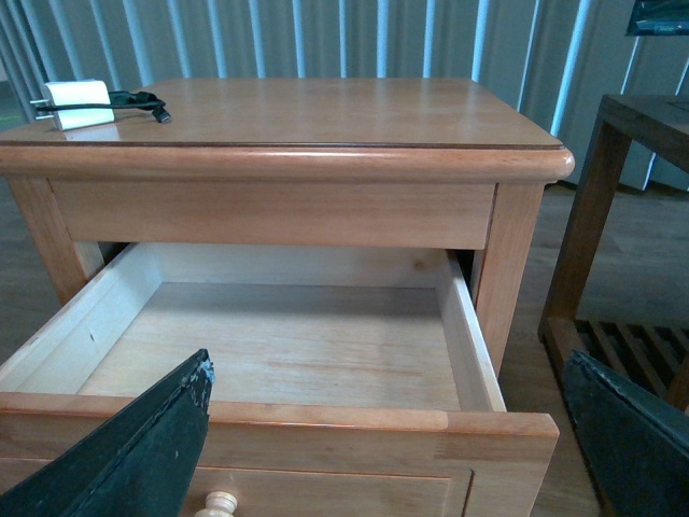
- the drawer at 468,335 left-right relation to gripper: right
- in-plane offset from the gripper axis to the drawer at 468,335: 86 mm to the right, 143 mm down
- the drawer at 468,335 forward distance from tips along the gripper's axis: 182 mm
